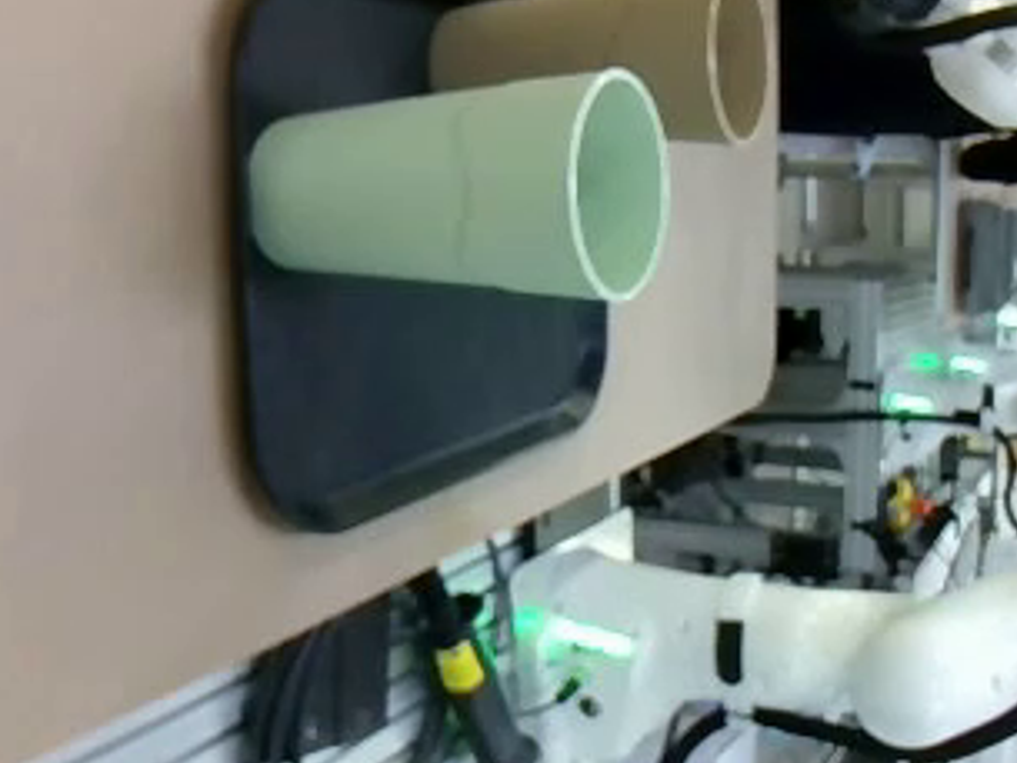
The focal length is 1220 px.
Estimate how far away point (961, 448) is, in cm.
265.4
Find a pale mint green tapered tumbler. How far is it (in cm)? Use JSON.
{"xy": [511, 184], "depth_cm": 41.7}
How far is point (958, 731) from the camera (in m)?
0.929
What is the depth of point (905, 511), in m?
2.501
